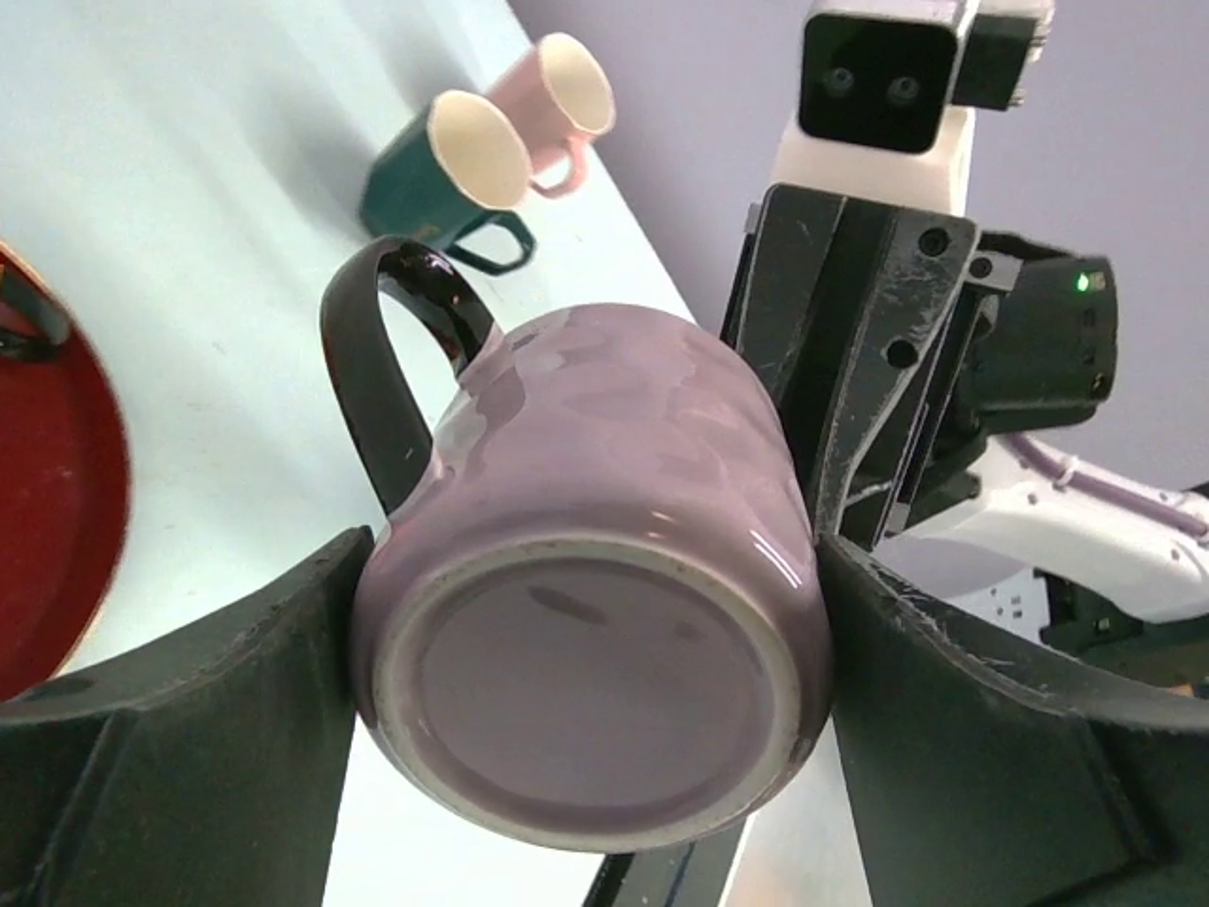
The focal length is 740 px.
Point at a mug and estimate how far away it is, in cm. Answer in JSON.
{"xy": [605, 437], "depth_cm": 11.3}
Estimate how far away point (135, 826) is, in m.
0.061
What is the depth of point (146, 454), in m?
0.397
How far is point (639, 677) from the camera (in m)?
0.109
